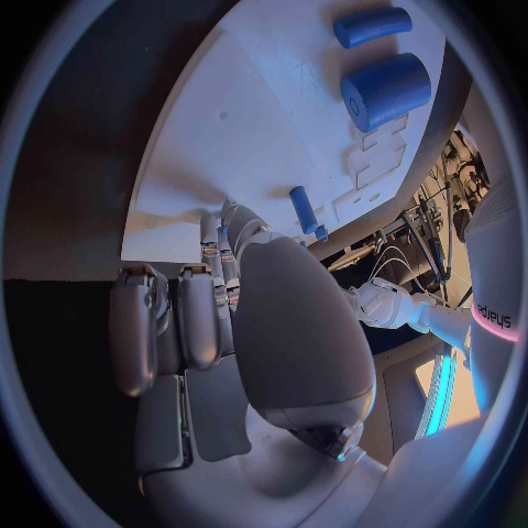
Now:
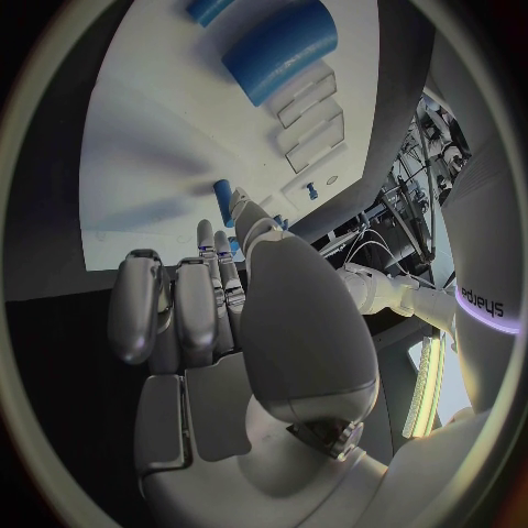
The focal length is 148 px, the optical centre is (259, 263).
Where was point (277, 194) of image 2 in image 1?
[328, 205]
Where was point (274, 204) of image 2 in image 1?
[324, 214]
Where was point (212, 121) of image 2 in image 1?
[311, 128]
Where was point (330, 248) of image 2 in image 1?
[345, 260]
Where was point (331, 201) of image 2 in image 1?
[364, 216]
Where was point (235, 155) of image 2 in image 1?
[314, 164]
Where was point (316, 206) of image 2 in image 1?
[352, 219]
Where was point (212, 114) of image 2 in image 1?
[313, 121]
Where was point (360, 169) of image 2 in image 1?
[395, 190]
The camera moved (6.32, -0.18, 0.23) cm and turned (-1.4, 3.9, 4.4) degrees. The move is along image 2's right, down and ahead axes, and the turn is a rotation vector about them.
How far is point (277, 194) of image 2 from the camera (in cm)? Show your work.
Same point in image 1: (328, 205)
Lens distortion: too large to triangulate
Estimated depth ≈ 21.8 cm
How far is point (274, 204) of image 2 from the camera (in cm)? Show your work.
Same point in image 1: (324, 214)
Lens distortion: too large to triangulate
Estimated depth ≈ 23.9 cm
